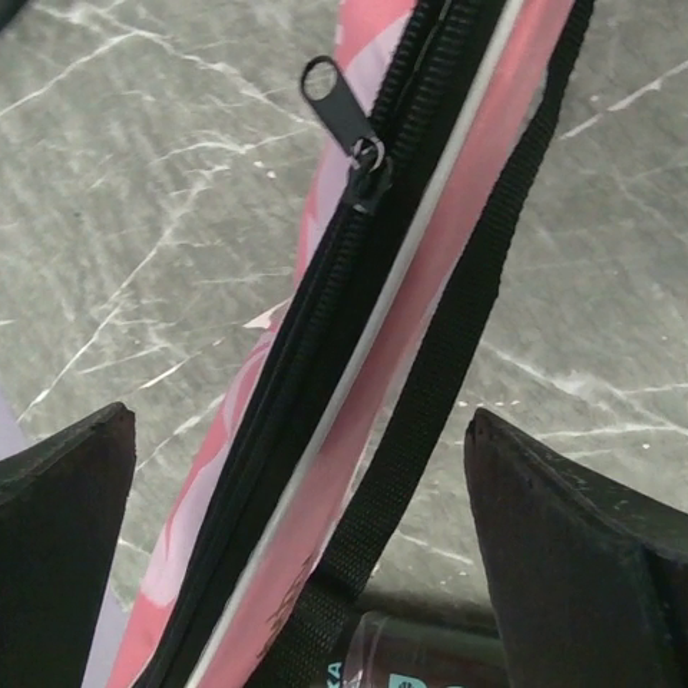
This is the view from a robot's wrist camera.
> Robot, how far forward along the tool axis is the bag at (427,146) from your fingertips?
12 mm forward.
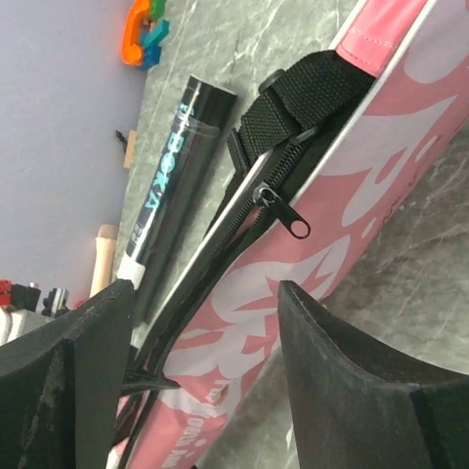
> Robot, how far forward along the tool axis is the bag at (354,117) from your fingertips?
46 mm forward.
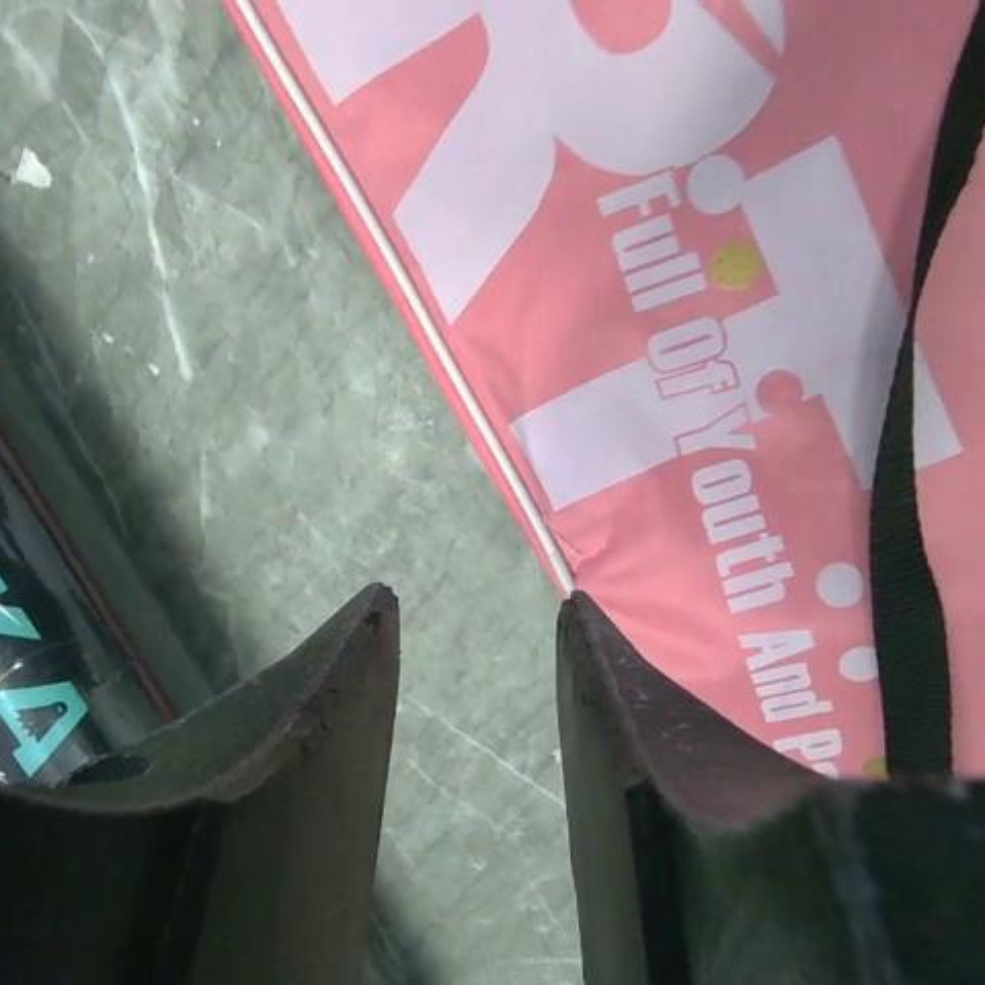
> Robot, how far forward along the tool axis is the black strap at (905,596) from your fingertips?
45 mm forward.
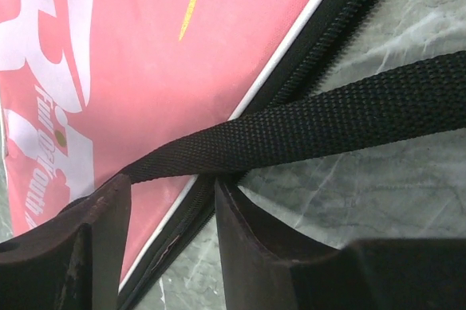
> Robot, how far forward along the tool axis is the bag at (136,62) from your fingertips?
40 mm forward.
